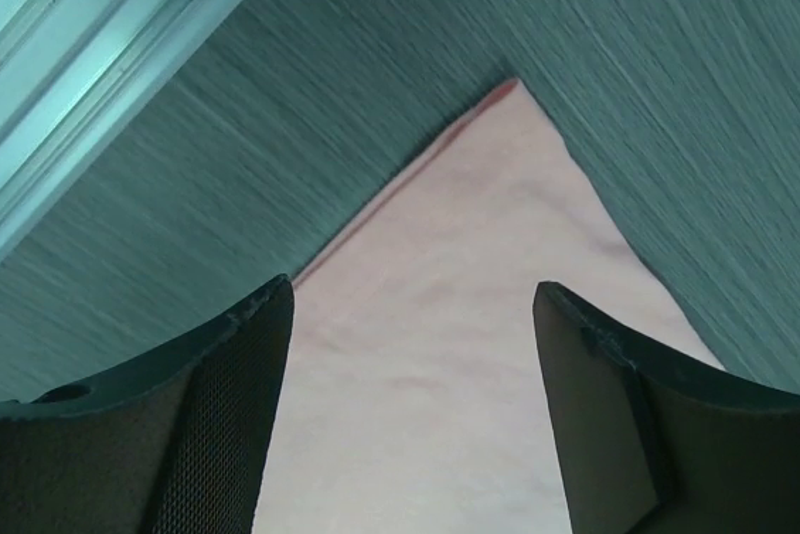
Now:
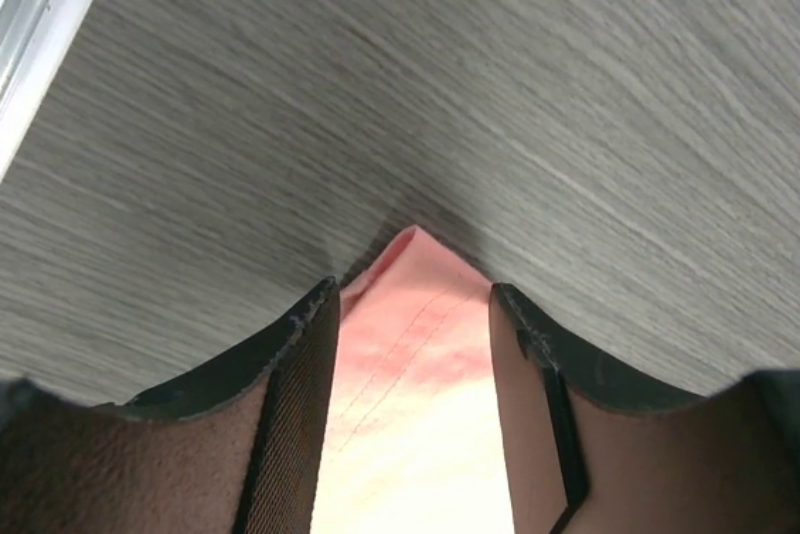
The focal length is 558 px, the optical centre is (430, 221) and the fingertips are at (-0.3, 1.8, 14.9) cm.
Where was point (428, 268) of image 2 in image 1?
[517, 116]
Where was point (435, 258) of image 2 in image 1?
[524, 111]
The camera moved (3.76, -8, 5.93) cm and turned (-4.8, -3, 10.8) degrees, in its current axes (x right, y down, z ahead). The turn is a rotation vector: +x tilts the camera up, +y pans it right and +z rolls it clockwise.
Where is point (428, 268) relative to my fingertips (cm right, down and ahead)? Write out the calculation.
Same point in image 1: (517, 116)
Lens distortion: small
Corrected for the turn = (517, 116) rotated by (4.8, 3, -10.8) degrees = (523, 48)
Disparity in y = 48 - 268 = -220 px
Pixels from centre = 48 - 221 = -173 px
Depth = (focal length * move down - pixels from centre * move ahead) / disparity = (558 * (-8) - (-173) * 5.93) / (-220) = (-4464 - (-1025.89)) / (-220) = -3438.11 / (-220) = 15.6 cm
Right of the camera = (x - centre x) * depth / focal length = (428 - 430) * 15.6 / 558 = -0.1 cm
Down from the camera = (y - centre y) * depth / focal length = (268 - 221) * 15.6 / 558 = 1.3 cm
From the fingertips = (right, down, depth) - fingertips = (-0.1, 1.3, 15.6) - (-0.3, 1.8, 14.9) = (0.2, -0.5, 0.7) cm
If I closed now, would that point be between the fingertips? maybe
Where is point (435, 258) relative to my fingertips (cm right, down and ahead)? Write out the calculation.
Same point in image 1: (524, 111)
Lens distortion: small
Corrected for the turn = (524, 111) rotated by (4.8, 3, -10.8) degrees = (529, 41)
Disparity in y = 41 - 258 = -217 px
Pixels from centre = 41 - 221 = -180 px
Depth = (focal length * move down - pixels from centre * move ahead) / disparity = (558 * (-8) - (-180) * 5.93) / (-217) = (-4464 - (-1067.4)) / (-217) = -3396.6 / (-217) = 15.7 cm
Right of the camera = (x - centre x) * depth / focal length = (435 - 430) * 15.7 / 558 = 0.1 cm
Down from the camera = (y - centre y) * depth / focal length = (258 - 221) * 15.7 / 558 = 1.0 cm
From the fingertips = (right, down, depth) - fingertips = (0.1, 1.0, 15.7) - (-0.3, 1.8, 14.9) = (0.4, -0.8, 0.8) cm
If I closed now, would that point be between the fingertips? maybe
